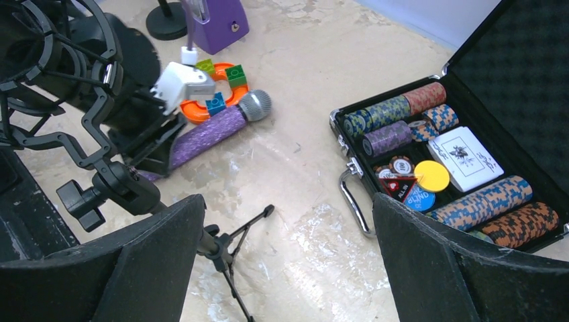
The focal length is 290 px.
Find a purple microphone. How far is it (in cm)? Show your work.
Location: (224, 124)
Edges: (211, 117), (224, 139)
Apparent span = sqrt((224 - 211)^2 + (139 - 117)^2) = 26 px
True span: about 4.2 cm
Depth = focal length * true span / apparent span = 290 * 4.2 / 26 = 46.8 cm
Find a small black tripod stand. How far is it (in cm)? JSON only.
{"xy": [214, 244], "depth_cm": 30.7}
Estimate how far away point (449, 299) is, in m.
0.080
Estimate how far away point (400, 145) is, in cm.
44.3
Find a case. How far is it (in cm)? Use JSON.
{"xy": [502, 78], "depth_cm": 42.6}
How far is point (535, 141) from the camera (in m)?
0.405
